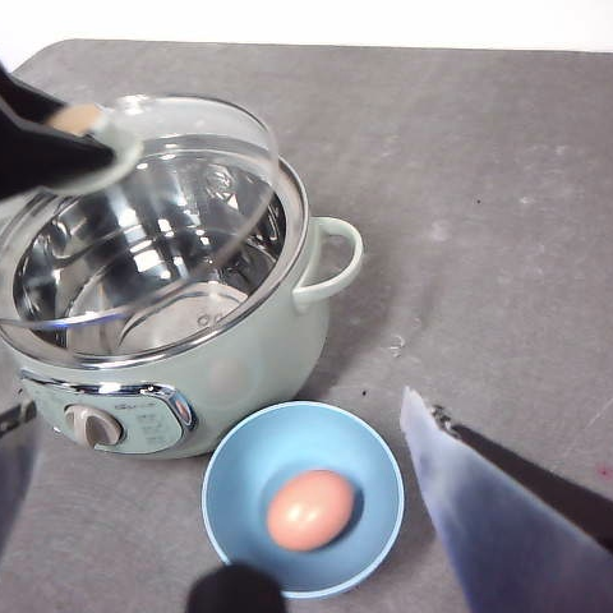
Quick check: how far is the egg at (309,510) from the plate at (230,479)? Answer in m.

approx. 0.056 m

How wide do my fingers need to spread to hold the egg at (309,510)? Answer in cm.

approx. 5.8 cm

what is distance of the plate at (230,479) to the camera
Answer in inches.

approx. 15.0 in

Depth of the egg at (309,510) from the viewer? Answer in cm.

approx. 35.4 cm

